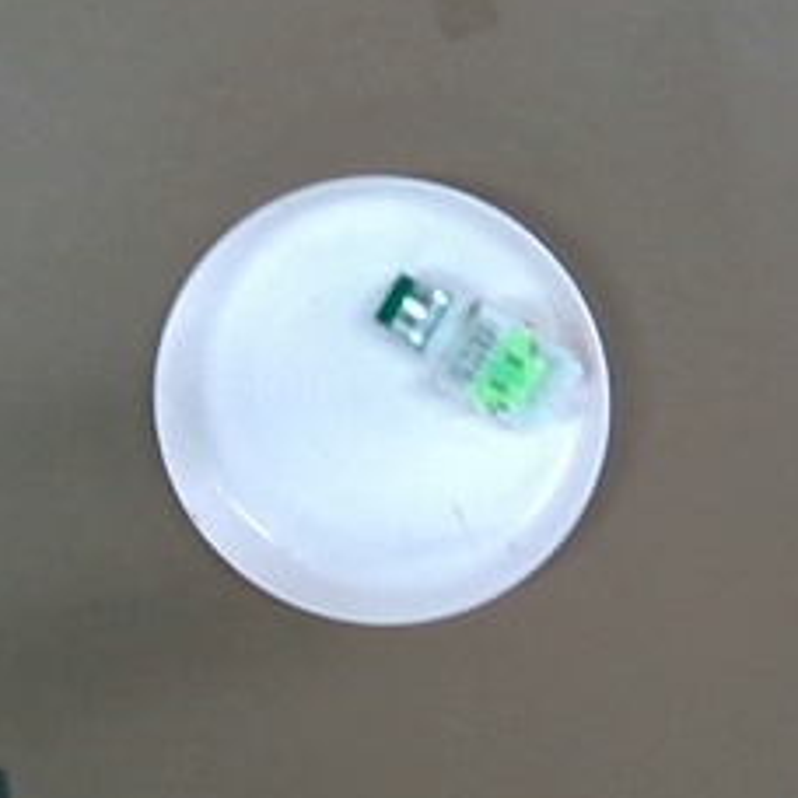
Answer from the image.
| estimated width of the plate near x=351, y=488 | 0.187 m |
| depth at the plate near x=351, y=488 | 0.573 m |
